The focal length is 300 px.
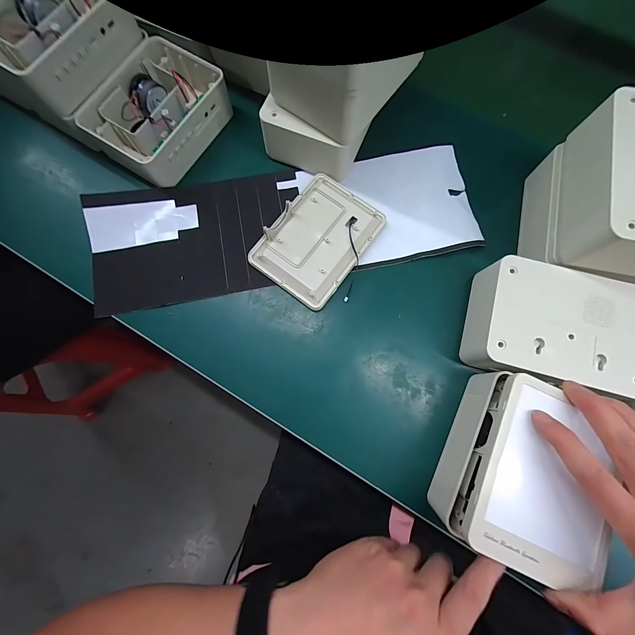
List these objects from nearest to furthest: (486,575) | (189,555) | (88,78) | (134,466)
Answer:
(486,575) → (88,78) → (189,555) → (134,466)

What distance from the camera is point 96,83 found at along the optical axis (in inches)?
12.52

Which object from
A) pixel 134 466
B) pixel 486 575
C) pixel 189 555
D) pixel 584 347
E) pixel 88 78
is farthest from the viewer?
pixel 134 466

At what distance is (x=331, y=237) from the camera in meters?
0.322

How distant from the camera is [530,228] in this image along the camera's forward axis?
32.1cm

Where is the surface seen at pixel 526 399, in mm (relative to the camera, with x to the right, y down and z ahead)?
(180, 70, 255)

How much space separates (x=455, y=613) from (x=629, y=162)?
13.85 inches

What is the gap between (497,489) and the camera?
239 millimetres

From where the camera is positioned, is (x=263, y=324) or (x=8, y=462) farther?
(x=8, y=462)

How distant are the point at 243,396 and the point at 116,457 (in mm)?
1042

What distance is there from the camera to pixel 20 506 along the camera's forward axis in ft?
2.768

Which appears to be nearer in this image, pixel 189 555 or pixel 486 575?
pixel 486 575

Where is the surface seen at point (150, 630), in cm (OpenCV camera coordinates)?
(-12.1, 22.7, 21.5)

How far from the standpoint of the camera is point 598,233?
0.233 meters

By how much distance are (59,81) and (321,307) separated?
0.341 metres

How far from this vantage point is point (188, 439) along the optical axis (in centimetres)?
119.2

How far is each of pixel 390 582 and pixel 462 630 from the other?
0.052m

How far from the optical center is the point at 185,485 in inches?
46.07

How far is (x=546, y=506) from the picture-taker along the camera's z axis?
224 millimetres

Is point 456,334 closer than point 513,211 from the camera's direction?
Yes

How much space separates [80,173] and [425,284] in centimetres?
63.4

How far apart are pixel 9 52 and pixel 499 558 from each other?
629mm

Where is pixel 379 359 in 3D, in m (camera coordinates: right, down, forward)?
(0.067, 0.045, 0.316)
